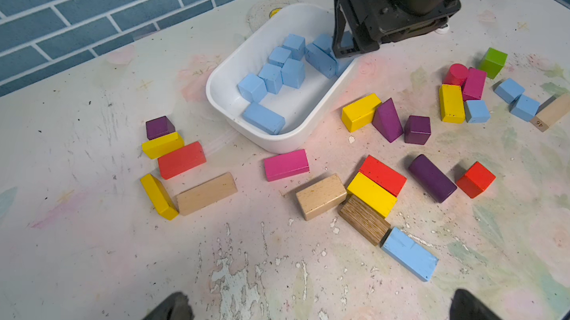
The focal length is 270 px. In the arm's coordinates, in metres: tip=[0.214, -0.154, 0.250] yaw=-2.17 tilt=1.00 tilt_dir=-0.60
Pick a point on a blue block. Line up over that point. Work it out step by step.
Blue block: at (418, 260)
Spot straight below the gripper: (318, 305)
Gap right in the image ~ 0.116 m
Gap up in the image ~ 0.042 m
Image right, in the arm's axes = (cos(yaw), sin(yaw)) = (cos(-2.17), sin(-2.17)) = (-0.564, -0.826)
Image up, in the arm's axes = (-sin(yaw), cos(yaw)) = (0.826, -0.564)
Move = gap right * image right + gap up * image up = 0.116 * (-0.564, -0.826) + 0.042 * (0.826, -0.564) = (-0.031, -0.120) m
Goal = tip + move = (0.214, -0.154) + (-0.031, -0.120) = (0.183, -0.274) m
Distance to move = sqrt((-0.031)**2 + (-0.120)**2) = 0.124 m
Lined up to begin with (within 0.02 m)? 0.124 >= 0.02, so no
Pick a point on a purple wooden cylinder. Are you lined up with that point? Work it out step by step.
Purple wooden cylinder: at (439, 186)
Spot straight below the gripper: (318, 305)
Gap right in the image ~ 0.153 m
Gap up in the image ~ 0.122 m
Image right, in the arm's axes = (cos(yaw), sin(yaw)) = (cos(-2.17), sin(-2.17)) = (-0.564, -0.826)
Image up, in the arm's axes = (-sin(yaw), cos(yaw)) = (0.826, -0.564)
Move = gap right * image right + gap up * image up = 0.153 * (-0.564, -0.826) + 0.122 * (0.826, -0.564) = (0.014, -0.195) m
Goal = tip + move = (0.214, -0.154) + (0.014, -0.195) = (0.228, -0.349) m
Distance to move = sqrt(0.014**2 + (-0.195)**2) = 0.196 m
Lined up (within 0.02 m)? 0.196 >= 0.02, so no
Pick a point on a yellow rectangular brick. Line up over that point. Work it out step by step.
Yellow rectangular brick: at (164, 144)
Spot straight below the gripper: (318, 305)
Gap right in the image ~ -0.218 m
Gap up in the image ~ 0.185 m
Image right, in the arm's axes = (cos(yaw), sin(yaw)) = (cos(-2.17), sin(-2.17)) = (-0.564, -0.826)
Image up, in the arm's axes = (-sin(yaw), cos(yaw)) = (0.826, -0.564)
Move = gap right * image right + gap up * image up = -0.218 * (-0.564, -0.826) + 0.185 * (0.826, -0.564) = (0.276, 0.076) m
Goal = tip + move = (0.214, -0.154) + (0.276, 0.076) = (0.490, -0.078) m
Distance to move = sqrt(0.276**2 + 0.076**2) = 0.286 m
Lined up to begin with (within 0.02 m)? 0.286 >= 0.02, so no
